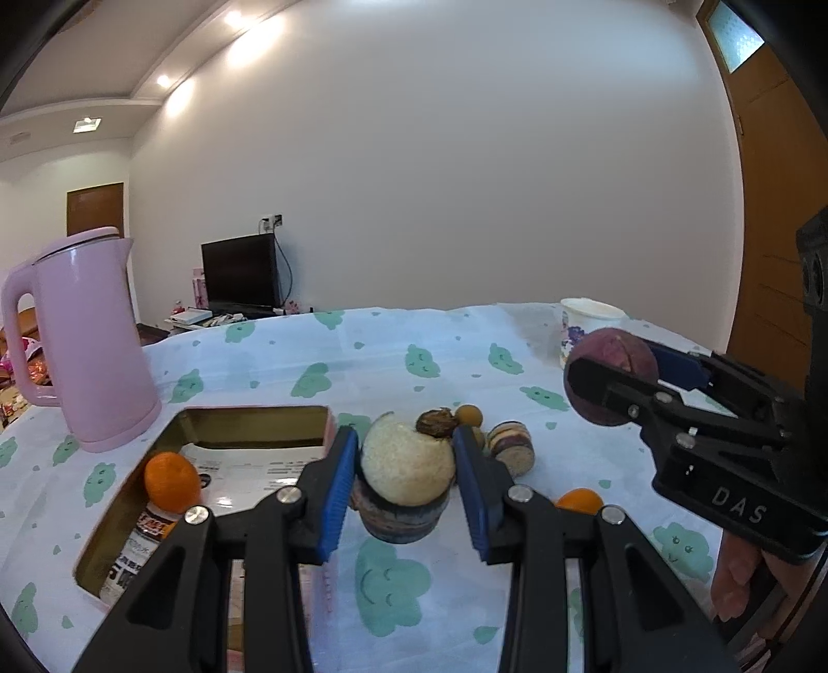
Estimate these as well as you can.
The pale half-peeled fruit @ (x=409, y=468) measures 3.4 centimeters across.
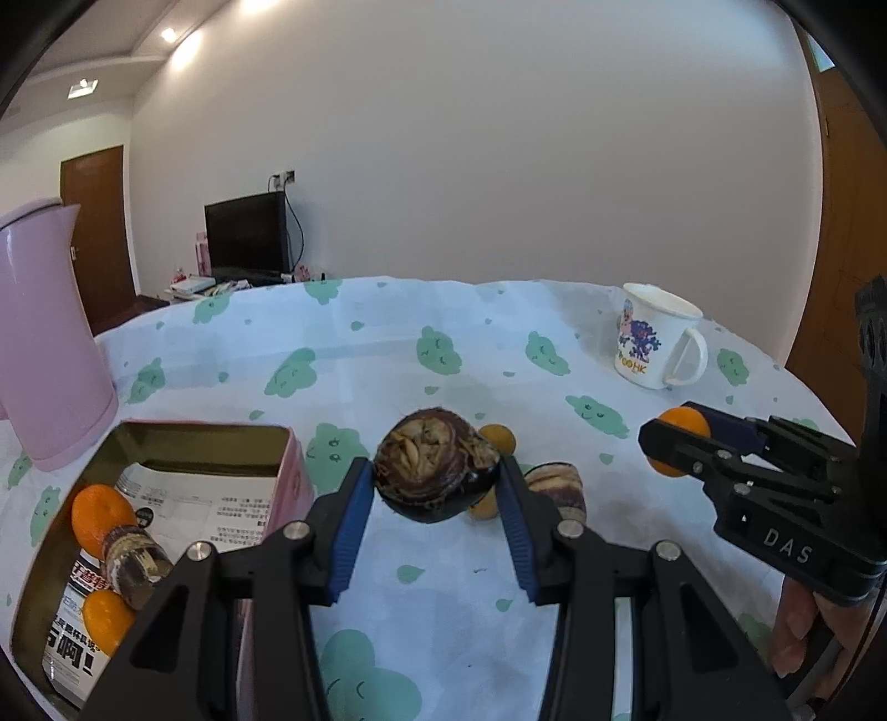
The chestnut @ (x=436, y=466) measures 3.7 centimeters across.
